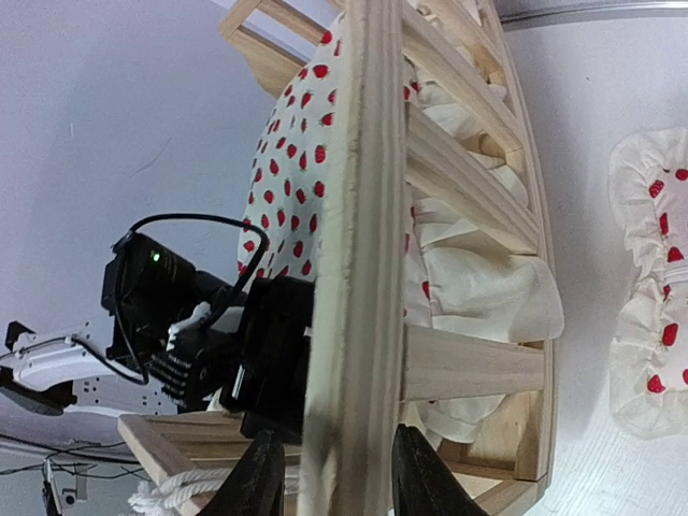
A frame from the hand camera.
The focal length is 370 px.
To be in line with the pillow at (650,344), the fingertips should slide 24.0 centimetres right.
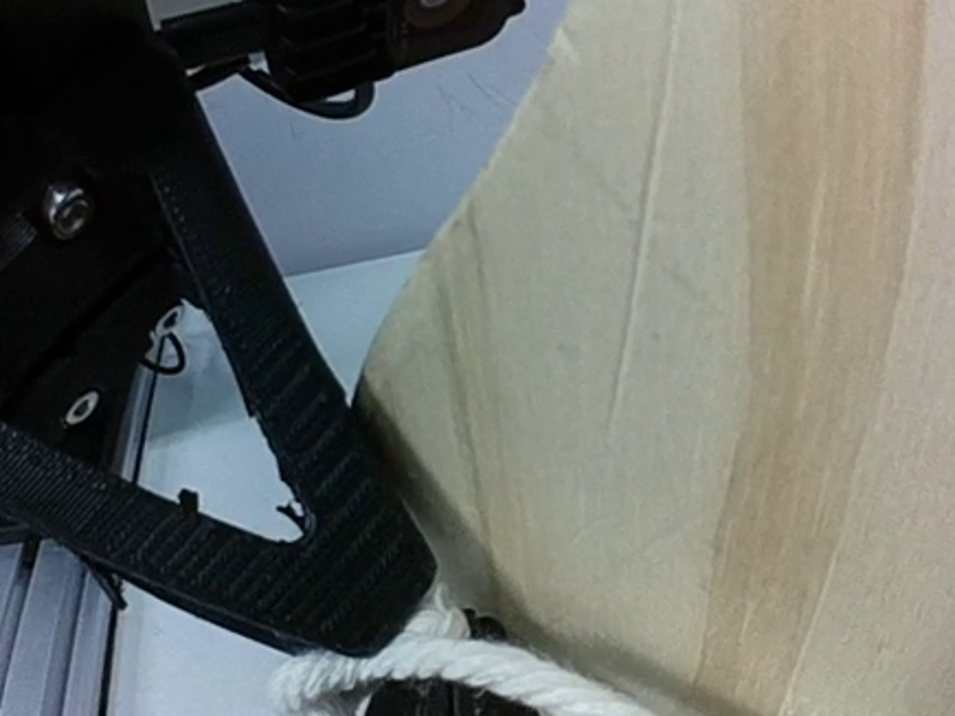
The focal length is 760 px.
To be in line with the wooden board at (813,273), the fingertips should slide 2.3 centimetres right.
